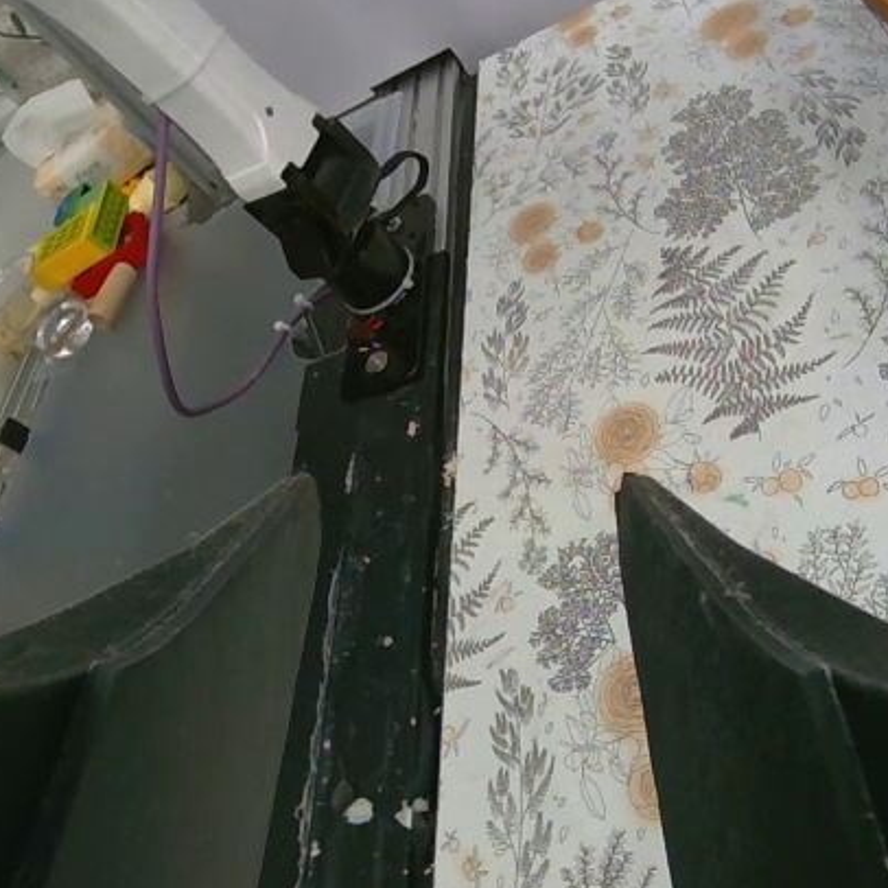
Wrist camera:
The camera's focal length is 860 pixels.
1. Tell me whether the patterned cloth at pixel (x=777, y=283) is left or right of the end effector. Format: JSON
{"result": "right"}
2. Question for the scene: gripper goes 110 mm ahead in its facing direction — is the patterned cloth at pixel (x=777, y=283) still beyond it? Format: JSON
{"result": true}
